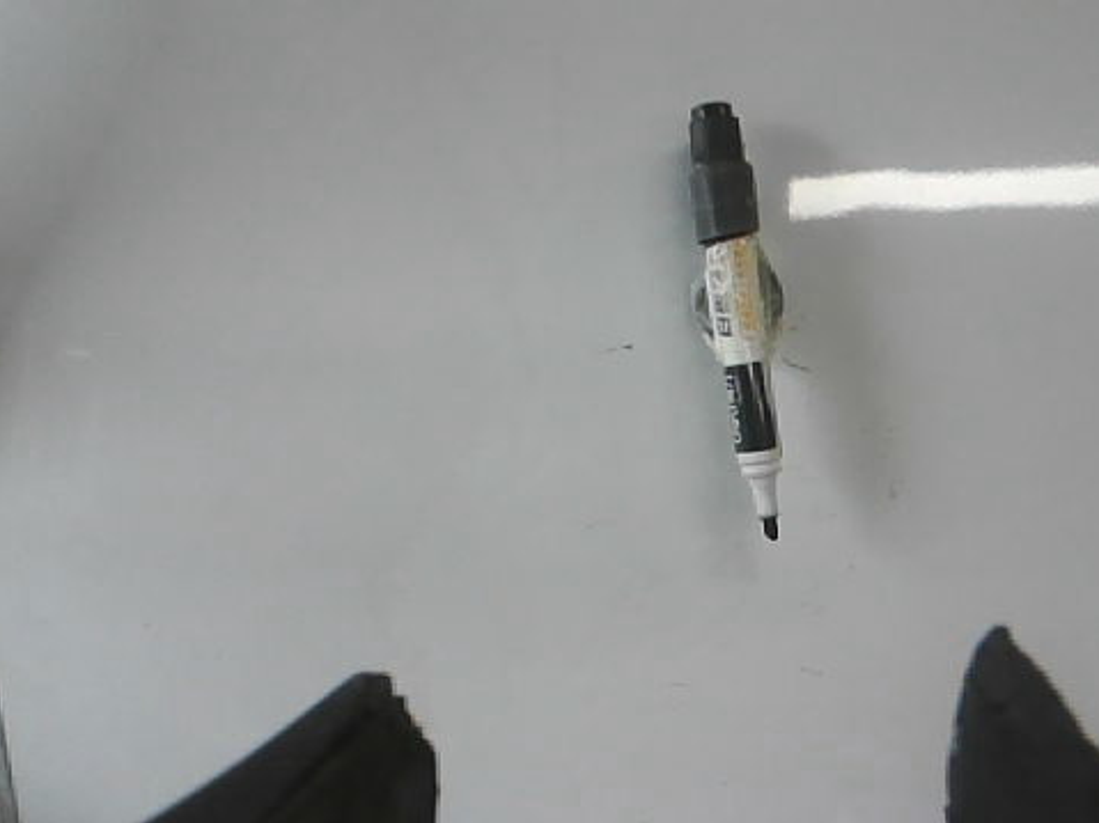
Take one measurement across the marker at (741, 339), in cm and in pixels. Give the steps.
Physical span ≈ 13.6 cm
Opposite edges: (712, 103), (766, 537)
Apparent span = √((766 − 712)² + (537 − 103)²) = 437 px
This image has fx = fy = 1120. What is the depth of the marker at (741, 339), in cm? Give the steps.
Distance from the camera = focal length × physical span ÷ apparent span = 1120 × 13.6 ÷ 437 = 34.9 cm
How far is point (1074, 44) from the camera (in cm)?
35.5
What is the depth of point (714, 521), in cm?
39.0
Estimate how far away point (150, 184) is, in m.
0.367
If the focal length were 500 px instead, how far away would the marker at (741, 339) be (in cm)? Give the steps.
Distance from the camera = focal length × physical span ÷ apparent span = 500 × 13.6 ÷ 437 = 15.6 cm
